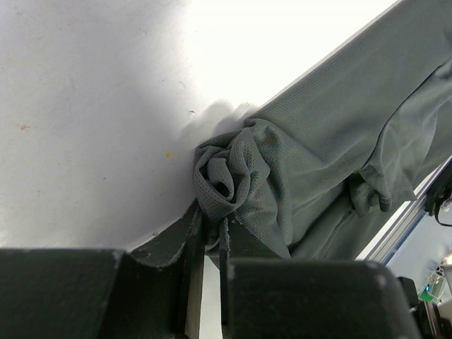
(1) How far apart are the fingertips and the cloth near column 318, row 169, in cm?
Solution: 7.5
